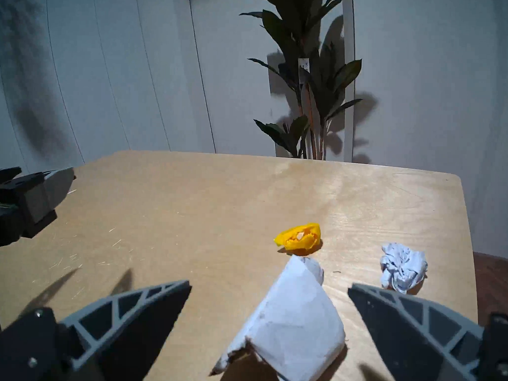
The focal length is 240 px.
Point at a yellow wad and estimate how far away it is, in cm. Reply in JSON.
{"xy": [298, 240], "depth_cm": 25.5}
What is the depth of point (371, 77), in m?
1.330
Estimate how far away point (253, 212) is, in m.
0.365
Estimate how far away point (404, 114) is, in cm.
132.6
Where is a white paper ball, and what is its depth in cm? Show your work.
Position in the image: (403, 267)
Edges: (380, 265), (426, 272)
Apparent span = √((426 - 380)² + (272 - 265)²) = 47 px
Real span ≈ 4.0 cm
Depth = focal length · real span / apparent span = 240 · 4.0 / 47 = 20.4 cm
